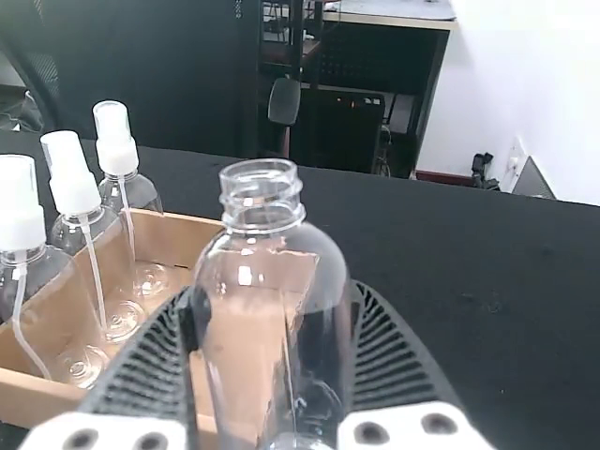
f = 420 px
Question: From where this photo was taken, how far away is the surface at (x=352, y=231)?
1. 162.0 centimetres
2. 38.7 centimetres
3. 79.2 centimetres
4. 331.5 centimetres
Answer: 2

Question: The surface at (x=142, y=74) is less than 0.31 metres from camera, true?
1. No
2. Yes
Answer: 1

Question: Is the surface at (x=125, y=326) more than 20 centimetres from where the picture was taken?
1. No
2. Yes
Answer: 2

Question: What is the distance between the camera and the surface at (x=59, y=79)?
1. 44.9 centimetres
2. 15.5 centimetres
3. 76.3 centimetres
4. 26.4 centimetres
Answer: 3

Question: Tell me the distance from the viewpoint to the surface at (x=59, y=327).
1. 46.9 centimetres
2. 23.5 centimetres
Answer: 2

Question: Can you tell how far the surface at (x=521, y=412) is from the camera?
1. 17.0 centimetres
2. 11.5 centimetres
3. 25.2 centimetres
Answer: 3

